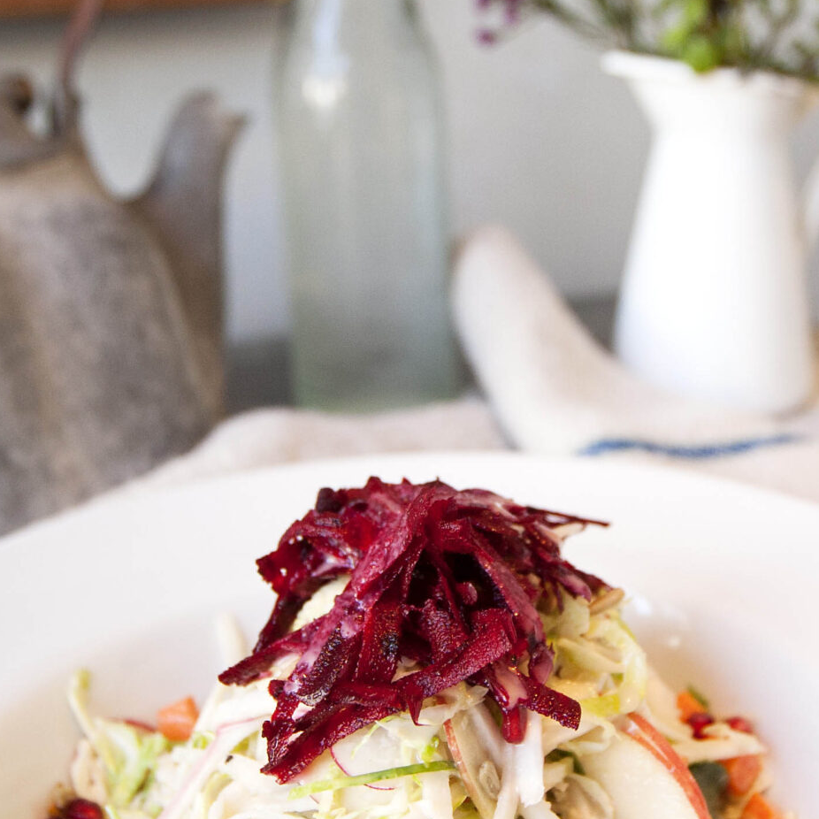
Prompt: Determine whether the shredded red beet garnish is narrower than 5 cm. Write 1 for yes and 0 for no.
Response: 0

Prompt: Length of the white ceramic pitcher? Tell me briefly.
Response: Looks like 10.7 cm.

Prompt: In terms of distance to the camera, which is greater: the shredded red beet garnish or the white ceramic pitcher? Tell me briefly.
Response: Looks like the white ceramic pitcher.

